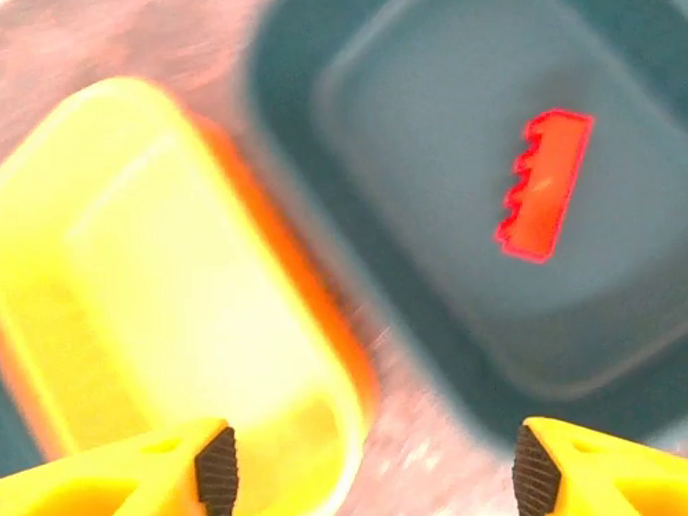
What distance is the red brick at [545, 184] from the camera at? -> 230 millimeters or so.
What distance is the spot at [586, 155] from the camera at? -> 251 millimeters or so.
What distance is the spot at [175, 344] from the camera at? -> 344 millimeters or so.
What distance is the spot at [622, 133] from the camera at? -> 244 millimeters or so.
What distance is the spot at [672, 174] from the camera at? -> 237 millimeters or so.
